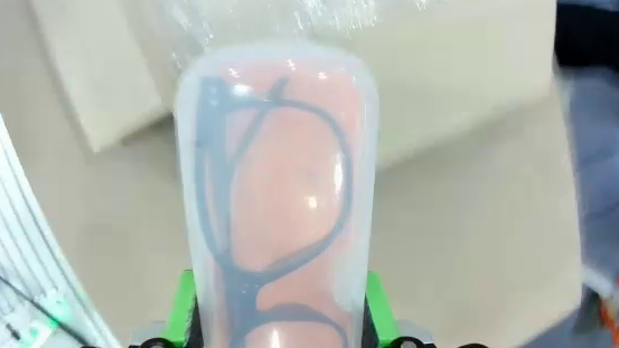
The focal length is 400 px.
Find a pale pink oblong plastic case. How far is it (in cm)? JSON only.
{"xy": [277, 196], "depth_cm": 11.8}
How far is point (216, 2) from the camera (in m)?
0.336
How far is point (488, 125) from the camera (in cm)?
41.2
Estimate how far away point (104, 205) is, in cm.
38.7
